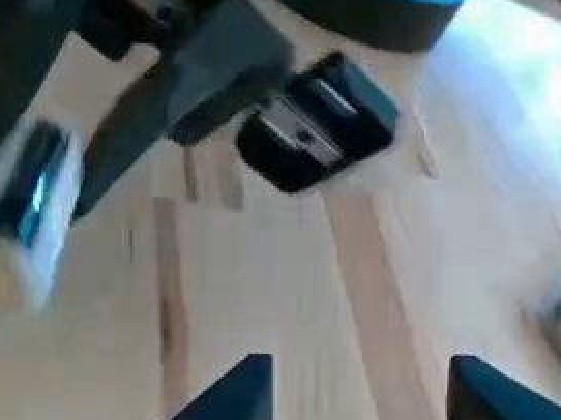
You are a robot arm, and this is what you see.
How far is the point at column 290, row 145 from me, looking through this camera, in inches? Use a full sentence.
The distance from the camera to the point at column 290, row 145 is 9.7in.
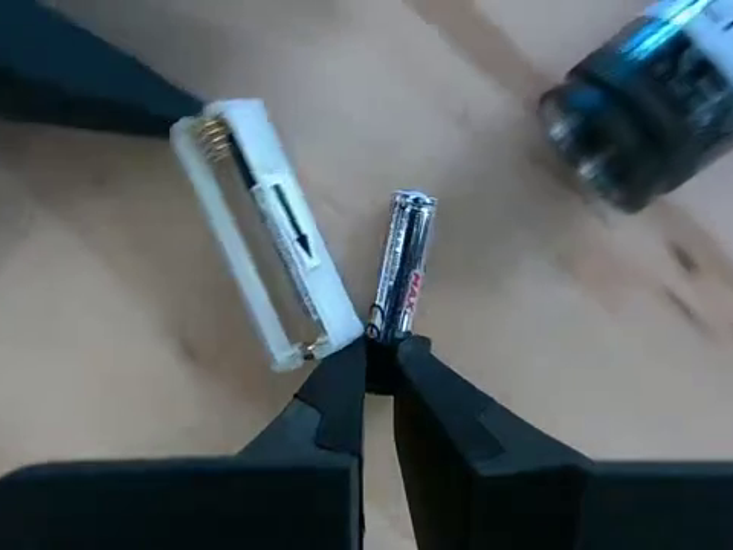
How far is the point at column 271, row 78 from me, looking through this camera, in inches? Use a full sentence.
The distance from the camera to the point at column 271, row 78 is 4.3in.
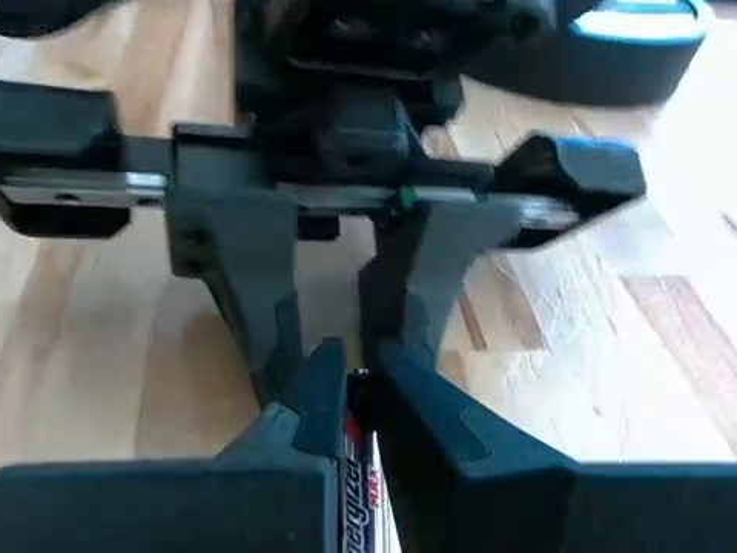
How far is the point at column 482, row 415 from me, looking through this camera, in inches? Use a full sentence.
The distance from the camera to the point at column 482, row 415 is 2.8in.
